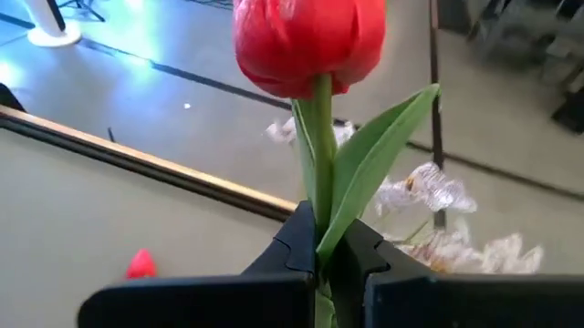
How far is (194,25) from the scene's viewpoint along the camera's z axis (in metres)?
2.633

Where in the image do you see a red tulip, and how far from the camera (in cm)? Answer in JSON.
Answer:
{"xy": [308, 41], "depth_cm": 7.2}

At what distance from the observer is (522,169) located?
2.221 m

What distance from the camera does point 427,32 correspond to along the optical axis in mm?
3494

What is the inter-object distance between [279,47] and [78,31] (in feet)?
9.586

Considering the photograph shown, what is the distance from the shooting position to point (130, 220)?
1.410 ft

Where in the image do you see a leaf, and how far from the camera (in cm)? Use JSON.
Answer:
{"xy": [370, 169], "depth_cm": 8.2}

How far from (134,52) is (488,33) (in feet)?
11.301

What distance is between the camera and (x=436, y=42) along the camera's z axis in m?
3.397

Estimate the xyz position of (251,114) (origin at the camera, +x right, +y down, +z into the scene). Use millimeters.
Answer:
(-310, -335, 2002)

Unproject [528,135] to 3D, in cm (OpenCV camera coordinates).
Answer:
(200.8, -24.8, 254.2)

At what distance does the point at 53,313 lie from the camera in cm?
34.2

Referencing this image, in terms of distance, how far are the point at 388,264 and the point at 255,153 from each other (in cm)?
173.6

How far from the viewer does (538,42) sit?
315.2 cm

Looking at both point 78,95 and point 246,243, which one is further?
point 78,95

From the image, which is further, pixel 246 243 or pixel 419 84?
pixel 419 84

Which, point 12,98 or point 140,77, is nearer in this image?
point 12,98

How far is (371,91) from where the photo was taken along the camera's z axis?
8.059 feet

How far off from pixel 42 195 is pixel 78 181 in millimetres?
46
